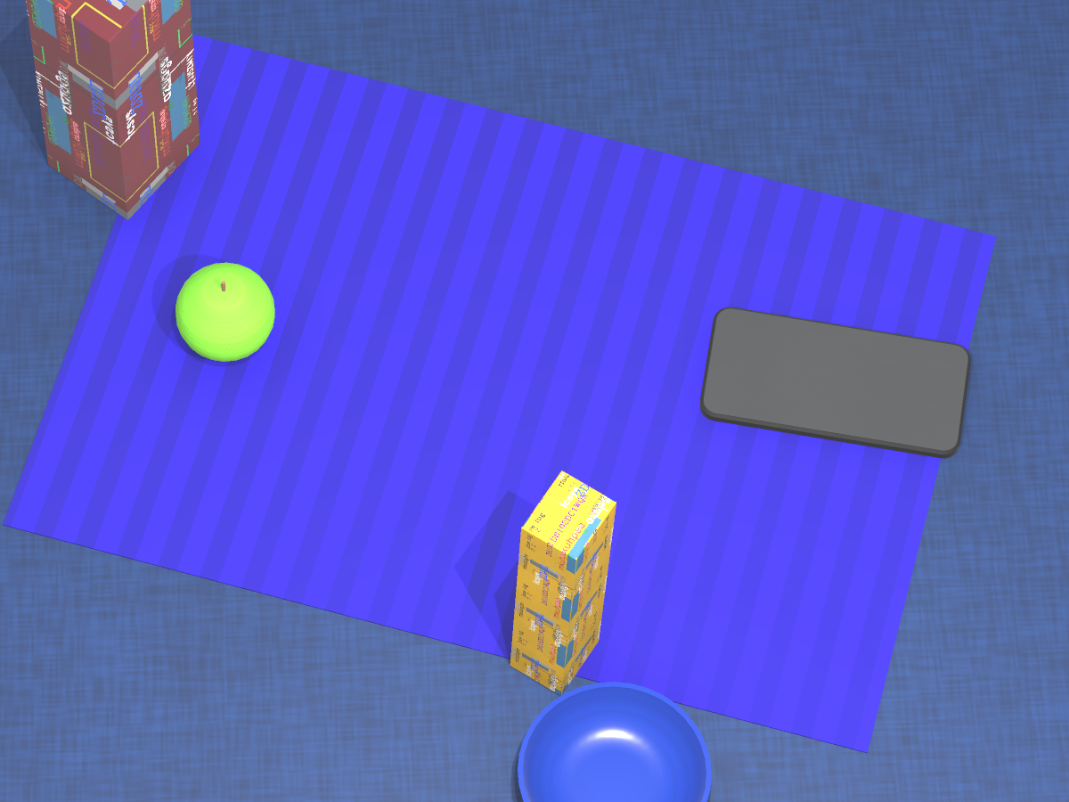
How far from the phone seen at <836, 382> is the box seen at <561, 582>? Approximately 31cm.
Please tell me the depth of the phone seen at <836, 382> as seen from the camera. Approximately 246cm.
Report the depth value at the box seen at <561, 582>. Approximately 223cm.
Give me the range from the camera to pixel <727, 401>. Approximately 245cm.
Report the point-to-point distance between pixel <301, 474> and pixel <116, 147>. Approximately 23cm.
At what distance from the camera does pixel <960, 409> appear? Approximately 245cm.
